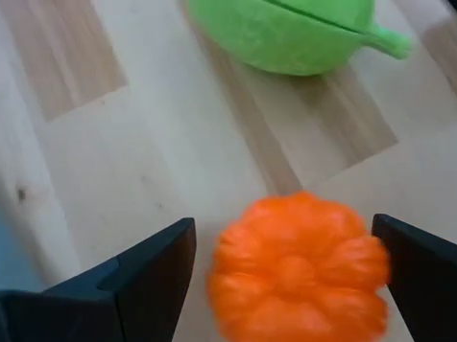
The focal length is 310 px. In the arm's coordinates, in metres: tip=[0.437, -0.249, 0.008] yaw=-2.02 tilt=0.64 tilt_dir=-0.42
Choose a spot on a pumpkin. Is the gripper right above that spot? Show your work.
Pumpkin: pixel (298, 263)
Going straight down, the gripper lands at: (282, 229)
Offset right in the image ≈ 0.002 m
Offset up in the image ≈ -0.011 m
Image right, in the arm's axes = (cos(yaw), sin(yaw)) = (cos(-2.02), sin(-2.02)) = (-0.434, -0.901)
Image up, in the arm's axes = (-sin(yaw), cos(yaw)) = (0.901, -0.434)
Move = offset right * image right + offset up * image up = 0.002 * (-0.434, -0.901) + (-0.011) * (0.901, -0.434) = (-0.011, 0.003) m
Goal = tip + move = (0.437, -0.249) + (-0.011, 0.003) = (0.426, -0.246) m
Distance to move = sqrt((-0.011)^2 + 0.003^2) = 0.011 m
Lined up (within 0.02 m)? 0.011 < 0.02, so yes
